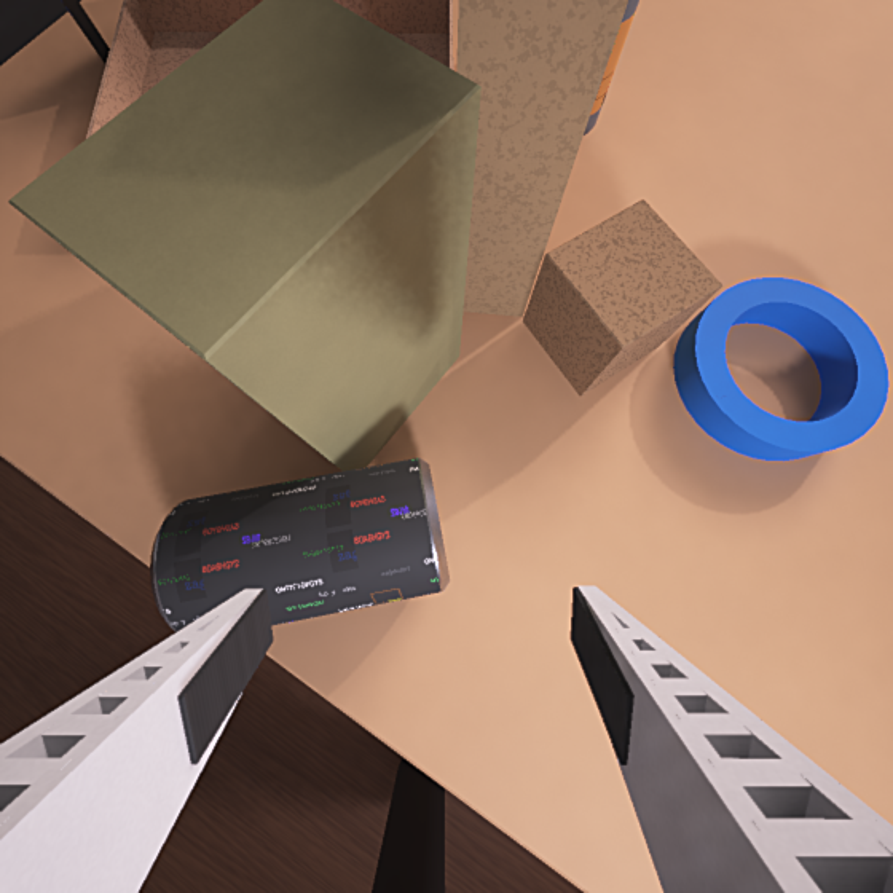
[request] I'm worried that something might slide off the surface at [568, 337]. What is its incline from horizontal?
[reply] 90 deg
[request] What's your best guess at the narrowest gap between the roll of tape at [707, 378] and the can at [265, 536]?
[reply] 16cm
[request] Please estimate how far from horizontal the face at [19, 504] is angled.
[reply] 0 deg
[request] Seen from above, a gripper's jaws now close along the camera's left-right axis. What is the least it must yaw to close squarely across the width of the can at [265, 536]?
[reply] 78 deg
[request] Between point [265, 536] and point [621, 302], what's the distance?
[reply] 20cm
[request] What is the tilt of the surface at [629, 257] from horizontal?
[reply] 0 deg
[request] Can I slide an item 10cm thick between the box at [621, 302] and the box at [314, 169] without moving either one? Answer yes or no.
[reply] no
